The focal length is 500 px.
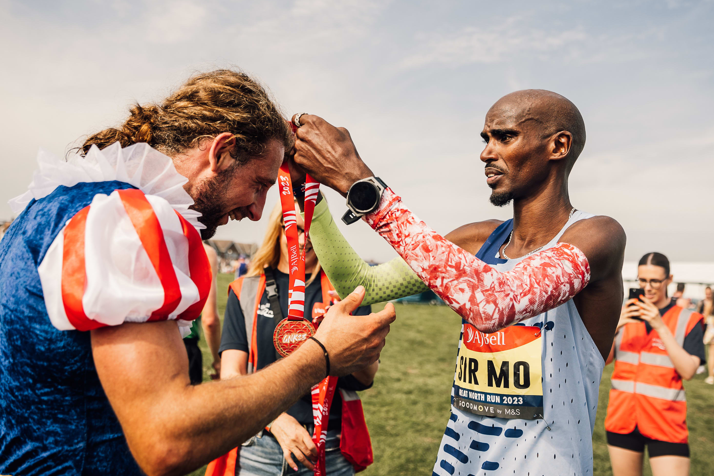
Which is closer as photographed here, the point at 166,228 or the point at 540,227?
the point at 166,228

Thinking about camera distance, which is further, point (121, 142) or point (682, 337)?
point (682, 337)

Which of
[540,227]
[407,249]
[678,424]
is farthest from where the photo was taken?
[678,424]

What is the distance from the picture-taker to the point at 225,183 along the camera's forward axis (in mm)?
1847

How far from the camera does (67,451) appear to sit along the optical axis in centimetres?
147

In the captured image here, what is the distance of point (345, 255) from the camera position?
250cm

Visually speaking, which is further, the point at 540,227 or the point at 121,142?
the point at 540,227

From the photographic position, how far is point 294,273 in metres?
2.27

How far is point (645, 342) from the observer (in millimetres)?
4819

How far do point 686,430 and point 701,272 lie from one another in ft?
138

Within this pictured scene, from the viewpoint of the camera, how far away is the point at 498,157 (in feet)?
7.30

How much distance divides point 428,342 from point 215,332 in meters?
12.6

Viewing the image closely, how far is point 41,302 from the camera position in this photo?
1381mm

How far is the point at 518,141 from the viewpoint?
2.17 meters

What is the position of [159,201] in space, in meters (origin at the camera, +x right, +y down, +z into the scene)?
(-0.54, -0.10, 1.42)

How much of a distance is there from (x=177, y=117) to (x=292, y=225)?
618mm

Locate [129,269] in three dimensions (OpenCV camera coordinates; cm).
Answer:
(-55, 7, 128)

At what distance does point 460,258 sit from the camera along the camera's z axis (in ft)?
5.39

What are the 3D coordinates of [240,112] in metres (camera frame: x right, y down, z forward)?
(-0.42, -0.45, 1.84)

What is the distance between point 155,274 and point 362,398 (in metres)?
8.84

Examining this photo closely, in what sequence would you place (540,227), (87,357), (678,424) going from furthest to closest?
(678,424) → (540,227) → (87,357)

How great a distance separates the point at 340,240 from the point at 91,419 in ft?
4.29

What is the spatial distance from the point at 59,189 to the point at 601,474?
7191mm
